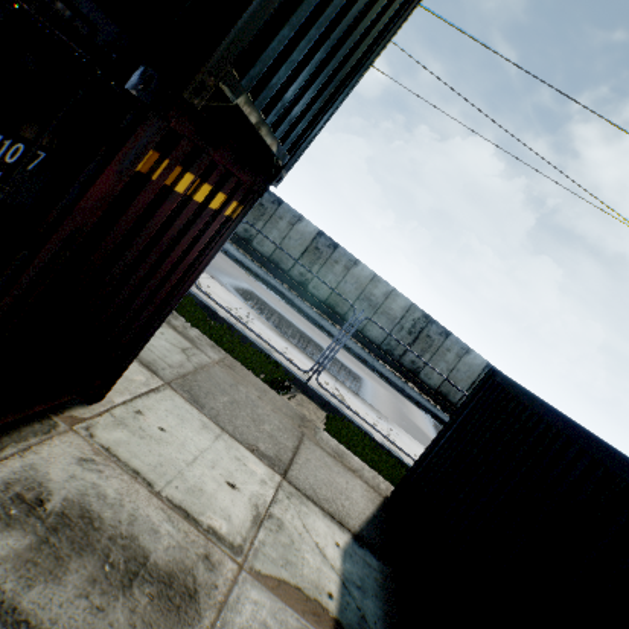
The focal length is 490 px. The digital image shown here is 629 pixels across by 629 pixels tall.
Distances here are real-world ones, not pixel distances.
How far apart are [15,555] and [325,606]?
9.58 feet

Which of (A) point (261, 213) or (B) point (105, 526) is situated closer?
(B) point (105, 526)

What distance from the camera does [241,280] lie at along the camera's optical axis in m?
19.3

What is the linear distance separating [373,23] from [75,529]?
4954mm

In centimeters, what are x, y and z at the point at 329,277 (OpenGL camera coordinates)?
(85, 193, -2515)

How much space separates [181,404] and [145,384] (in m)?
0.54

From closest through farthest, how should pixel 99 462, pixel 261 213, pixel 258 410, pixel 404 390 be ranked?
pixel 99 462
pixel 258 410
pixel 404 390
pixel 261 213

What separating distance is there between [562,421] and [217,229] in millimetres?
4298

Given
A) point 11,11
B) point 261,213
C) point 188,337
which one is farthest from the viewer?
point 261,213

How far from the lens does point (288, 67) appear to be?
3.61m

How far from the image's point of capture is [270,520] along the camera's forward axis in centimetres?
576

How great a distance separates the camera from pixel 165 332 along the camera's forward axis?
8.61m

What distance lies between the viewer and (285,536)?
223 inches

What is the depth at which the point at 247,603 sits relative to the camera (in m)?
4.41

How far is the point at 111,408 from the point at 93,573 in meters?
2.16

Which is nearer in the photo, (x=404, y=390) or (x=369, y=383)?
(x=369, y=383)

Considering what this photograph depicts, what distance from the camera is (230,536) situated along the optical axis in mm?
5049

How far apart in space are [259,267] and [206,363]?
1680 centimetres

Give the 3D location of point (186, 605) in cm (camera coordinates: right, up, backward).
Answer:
(-96, -222, -399)

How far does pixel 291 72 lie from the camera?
375 cm

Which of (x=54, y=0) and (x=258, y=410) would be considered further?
(x=258, y=410)

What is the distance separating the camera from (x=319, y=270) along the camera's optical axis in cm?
2520

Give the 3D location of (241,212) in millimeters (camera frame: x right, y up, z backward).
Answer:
(-742, 1067, -5093)
